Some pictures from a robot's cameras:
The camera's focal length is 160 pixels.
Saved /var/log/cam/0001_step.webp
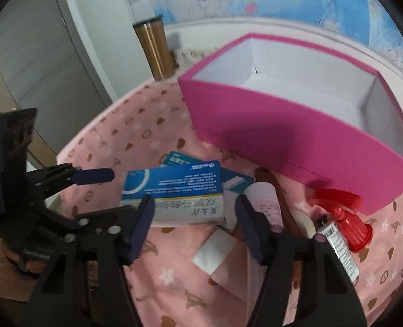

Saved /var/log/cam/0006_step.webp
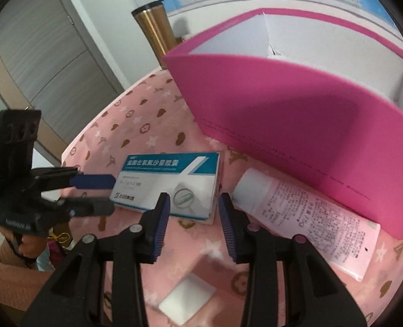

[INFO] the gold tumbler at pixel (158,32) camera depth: 28.0 cm.
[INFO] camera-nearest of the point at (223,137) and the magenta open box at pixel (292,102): The magenta open box at pixel (292,102).
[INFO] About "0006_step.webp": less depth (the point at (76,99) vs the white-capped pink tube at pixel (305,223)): The white-capped pink tube at pixel (305,223).
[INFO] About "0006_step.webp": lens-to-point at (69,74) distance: 75.7 cm.
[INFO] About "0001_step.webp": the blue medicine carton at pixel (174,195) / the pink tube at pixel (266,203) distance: 8.3 cm.
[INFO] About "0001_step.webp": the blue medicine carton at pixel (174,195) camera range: 14.5 cm.
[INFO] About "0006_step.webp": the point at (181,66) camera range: 10.8 cm.
